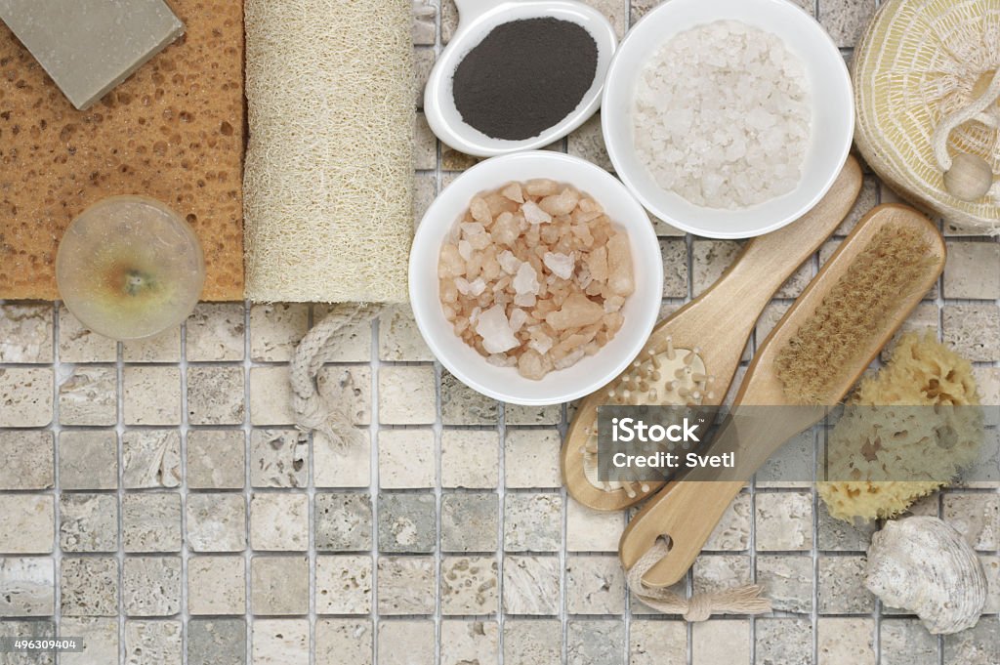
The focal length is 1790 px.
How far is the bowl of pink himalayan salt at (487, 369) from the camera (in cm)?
65.9
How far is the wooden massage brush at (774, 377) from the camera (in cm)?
67.4
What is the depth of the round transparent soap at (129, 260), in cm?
64.3
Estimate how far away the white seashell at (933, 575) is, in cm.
66.8
